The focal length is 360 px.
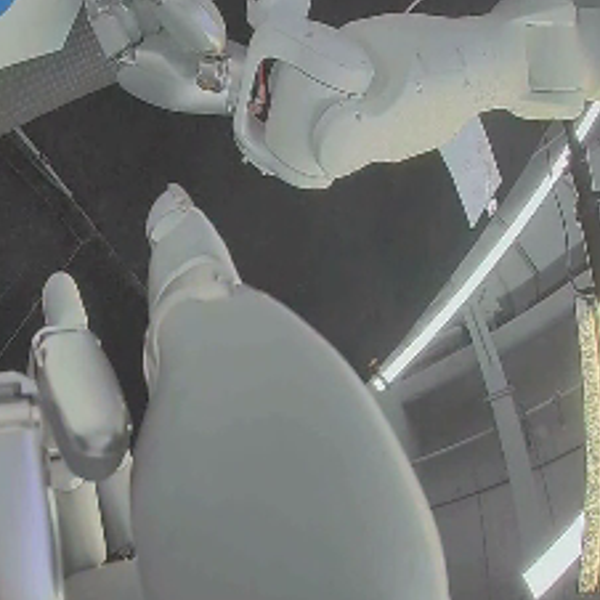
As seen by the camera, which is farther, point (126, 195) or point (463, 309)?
point (463, 309)

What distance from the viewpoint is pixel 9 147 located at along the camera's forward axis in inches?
26.28

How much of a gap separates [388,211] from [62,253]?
0.974m

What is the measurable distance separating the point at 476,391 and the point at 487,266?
0.866 metres

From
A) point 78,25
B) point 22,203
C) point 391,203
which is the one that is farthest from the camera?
point 391,203

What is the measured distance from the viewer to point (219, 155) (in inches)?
38.25

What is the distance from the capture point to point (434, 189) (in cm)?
118.6

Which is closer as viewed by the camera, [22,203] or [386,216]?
[22,203]

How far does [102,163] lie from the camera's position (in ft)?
2.867

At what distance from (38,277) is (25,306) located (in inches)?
2.92

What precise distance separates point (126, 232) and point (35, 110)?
658 millimetres

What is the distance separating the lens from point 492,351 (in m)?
2.697

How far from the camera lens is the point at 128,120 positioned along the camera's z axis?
0.869 metres

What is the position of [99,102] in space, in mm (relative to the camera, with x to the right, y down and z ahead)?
(-515, -459, 828)

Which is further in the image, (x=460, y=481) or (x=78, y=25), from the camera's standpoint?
(x=460, y=481)

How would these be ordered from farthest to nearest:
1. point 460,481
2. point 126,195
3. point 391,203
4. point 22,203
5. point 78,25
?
point 460,481
point 391,203
point 126,195
point 22,203
point 78,25

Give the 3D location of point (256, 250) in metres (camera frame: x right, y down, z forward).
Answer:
(-0.128, -0.118, 1.076)

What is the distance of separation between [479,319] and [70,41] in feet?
9.875

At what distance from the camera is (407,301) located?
1273 mm

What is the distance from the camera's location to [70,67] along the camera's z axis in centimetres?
33.0

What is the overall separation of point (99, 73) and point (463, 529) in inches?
132.05

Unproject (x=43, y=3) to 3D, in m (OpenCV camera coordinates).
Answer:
(-0.187, -0.207, 0.205)

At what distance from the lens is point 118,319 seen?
89.3 centimetres
